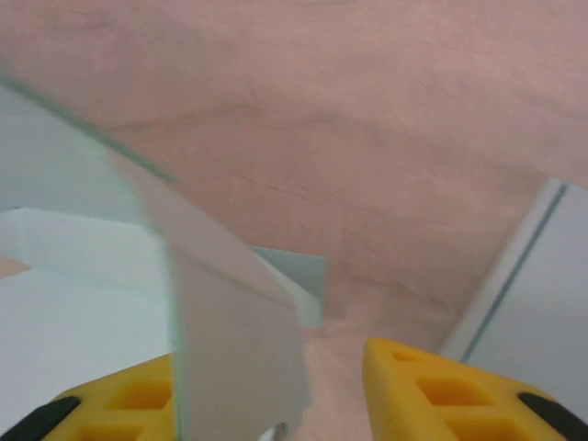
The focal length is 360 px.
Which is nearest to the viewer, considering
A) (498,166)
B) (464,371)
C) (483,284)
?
(464,371)

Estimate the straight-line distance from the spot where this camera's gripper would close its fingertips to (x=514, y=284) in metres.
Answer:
0.10

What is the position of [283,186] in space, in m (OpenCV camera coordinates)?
(-0.004, -0.022, 0.228)

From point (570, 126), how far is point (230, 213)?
0.21m

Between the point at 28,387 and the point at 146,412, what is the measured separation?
0.19m

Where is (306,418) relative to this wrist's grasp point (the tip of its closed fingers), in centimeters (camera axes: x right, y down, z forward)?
(0.6, 5.7, 7.5)

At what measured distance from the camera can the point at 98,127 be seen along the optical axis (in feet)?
0.93

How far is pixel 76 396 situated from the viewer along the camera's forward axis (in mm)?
64

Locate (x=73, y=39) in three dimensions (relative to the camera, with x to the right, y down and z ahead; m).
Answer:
(-0.209, -0.176, 0.346)

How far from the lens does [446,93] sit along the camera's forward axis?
9.46 inches

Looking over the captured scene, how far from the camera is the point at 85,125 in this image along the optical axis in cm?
28.8

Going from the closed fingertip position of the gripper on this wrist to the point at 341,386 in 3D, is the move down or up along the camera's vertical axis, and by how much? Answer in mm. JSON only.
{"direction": "down", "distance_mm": 44}

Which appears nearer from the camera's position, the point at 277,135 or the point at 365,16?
the point at 277,135

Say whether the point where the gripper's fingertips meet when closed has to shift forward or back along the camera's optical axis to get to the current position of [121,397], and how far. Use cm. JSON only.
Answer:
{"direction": "back", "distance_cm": 2.5}

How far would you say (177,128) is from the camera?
26.8cm

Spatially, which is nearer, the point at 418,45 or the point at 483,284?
the point at 483,284

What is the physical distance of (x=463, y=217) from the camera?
0.20 metres

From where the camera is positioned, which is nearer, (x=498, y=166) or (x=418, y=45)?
(x=498, y=166)

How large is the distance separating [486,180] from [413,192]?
0.136 feet

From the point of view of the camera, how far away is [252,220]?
0.22 metres

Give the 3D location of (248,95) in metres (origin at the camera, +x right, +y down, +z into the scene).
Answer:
(-0.031, -0.095, 0.271)

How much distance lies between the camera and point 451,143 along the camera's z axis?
0.728ft

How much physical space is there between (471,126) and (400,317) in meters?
0.13

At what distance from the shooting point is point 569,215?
150 mm

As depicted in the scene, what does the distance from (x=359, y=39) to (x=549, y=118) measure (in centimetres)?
14.4

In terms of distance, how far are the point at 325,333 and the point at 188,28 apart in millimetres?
289

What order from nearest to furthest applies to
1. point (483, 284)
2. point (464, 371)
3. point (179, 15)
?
1. point (464, 371)
2. point (483, 284)
3. point (179, 15)
